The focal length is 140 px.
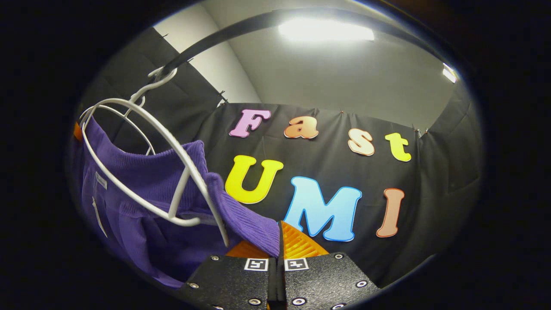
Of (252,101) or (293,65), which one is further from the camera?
(252,101)

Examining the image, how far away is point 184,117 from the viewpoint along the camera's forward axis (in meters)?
0.945

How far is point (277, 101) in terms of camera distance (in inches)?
111.88

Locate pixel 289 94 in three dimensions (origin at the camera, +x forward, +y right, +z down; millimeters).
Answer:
(2509, 254, -1475)

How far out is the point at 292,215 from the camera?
0.553 m

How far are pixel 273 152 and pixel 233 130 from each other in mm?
411

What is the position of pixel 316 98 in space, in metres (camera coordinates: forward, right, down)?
(2.372, 0.779, -1.311)

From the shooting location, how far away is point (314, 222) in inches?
20.04

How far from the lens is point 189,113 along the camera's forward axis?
0.976 metres

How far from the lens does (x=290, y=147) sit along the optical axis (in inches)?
32.61

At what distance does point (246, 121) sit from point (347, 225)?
3.363ft

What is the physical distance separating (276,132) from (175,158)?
2.716ft

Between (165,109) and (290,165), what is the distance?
42.69 inches

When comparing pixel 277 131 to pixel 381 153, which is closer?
pixel 381 153

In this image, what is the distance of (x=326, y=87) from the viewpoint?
203.8cm

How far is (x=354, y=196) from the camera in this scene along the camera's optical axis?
21.56 inches

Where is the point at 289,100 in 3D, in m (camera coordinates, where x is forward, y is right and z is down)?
(2.673, 0.283, -1.385)

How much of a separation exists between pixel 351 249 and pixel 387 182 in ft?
1.393

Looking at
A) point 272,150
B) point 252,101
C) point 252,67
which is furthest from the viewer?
point 252,101

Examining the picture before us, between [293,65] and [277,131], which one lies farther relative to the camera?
[293,65]

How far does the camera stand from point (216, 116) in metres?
1.137

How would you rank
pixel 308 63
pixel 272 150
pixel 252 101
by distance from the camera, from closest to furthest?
pixel 272 150 → pixel 308 63 → pixel 252 101

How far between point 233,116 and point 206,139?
325 mm
